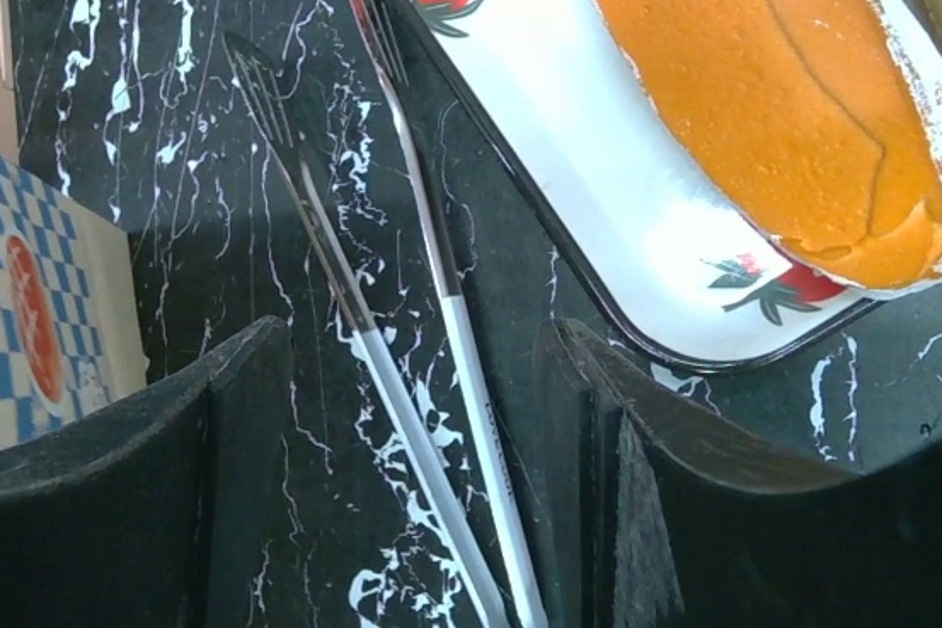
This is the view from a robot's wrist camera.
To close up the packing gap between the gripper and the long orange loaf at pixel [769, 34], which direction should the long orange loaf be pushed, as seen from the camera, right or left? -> left
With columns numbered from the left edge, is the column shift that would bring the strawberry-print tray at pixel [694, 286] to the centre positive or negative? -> negative
